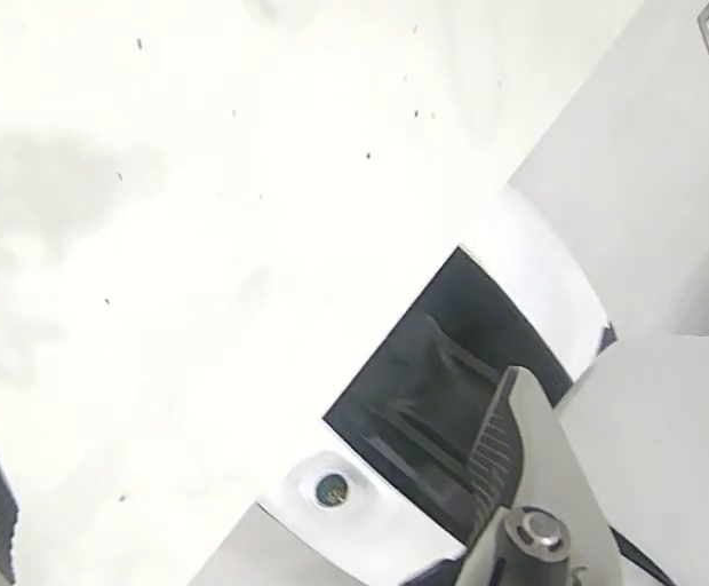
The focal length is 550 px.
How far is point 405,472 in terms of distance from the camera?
841 mm

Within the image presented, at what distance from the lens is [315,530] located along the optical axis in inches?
31.22

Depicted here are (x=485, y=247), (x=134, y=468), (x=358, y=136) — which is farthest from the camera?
(x=485, y=247)

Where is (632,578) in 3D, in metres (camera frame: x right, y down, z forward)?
(0.201, 0.206, 0.413)

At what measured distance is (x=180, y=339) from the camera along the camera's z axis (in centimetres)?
25.2

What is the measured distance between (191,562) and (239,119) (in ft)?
0.771

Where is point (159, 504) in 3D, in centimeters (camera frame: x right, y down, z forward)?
(-10.0, 11.0, 26.5)

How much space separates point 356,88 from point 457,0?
0.238ft

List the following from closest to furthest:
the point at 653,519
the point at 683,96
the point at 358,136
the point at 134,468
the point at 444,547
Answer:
the point at 134,468, the point at 358,136, the point at 653,519, the point at 444,547, the point at 683,96

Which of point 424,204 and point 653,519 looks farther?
point 653,519

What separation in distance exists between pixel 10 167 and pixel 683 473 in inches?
17.08

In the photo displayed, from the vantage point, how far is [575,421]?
456 millimetres

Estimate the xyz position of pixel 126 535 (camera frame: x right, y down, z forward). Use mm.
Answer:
(-116, 126, 257)

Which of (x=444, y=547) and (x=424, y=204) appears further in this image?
(x=444, y=547)

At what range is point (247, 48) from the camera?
242 mm

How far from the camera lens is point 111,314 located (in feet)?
0.757

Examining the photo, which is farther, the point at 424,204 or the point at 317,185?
the point at 424,204

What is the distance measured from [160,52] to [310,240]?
0.363 ft

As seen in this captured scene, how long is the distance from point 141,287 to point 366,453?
0.619m

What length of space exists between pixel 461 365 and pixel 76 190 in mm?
697

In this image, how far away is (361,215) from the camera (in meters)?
0.297

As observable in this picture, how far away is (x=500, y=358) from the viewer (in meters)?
0.858

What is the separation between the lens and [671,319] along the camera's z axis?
176.1cm
